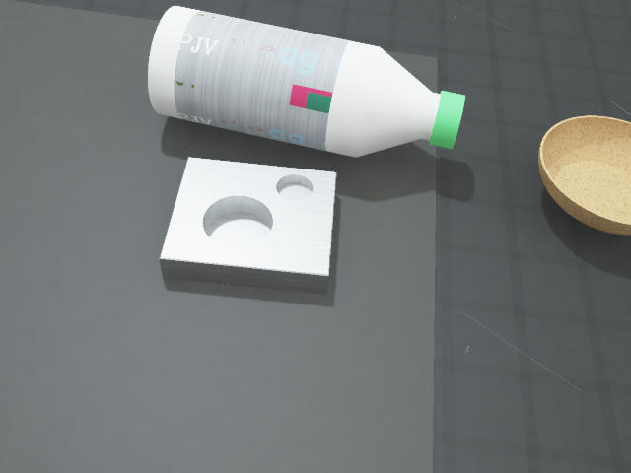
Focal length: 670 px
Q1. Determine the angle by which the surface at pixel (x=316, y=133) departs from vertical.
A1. 6 deg

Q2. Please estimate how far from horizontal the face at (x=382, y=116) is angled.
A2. 67 deg

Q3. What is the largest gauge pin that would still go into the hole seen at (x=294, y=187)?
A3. 0.019m

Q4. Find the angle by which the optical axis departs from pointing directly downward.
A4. 40 deg

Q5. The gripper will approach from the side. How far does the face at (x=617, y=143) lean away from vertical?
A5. 37 deg

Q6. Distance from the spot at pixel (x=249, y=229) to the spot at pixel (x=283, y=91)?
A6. 0.074m

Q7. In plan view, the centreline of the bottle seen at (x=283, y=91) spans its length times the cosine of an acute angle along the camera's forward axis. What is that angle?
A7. 81 deg

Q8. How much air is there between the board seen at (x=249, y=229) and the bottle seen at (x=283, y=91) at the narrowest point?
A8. 0.015m

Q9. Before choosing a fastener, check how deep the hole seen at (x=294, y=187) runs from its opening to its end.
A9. 0.006m

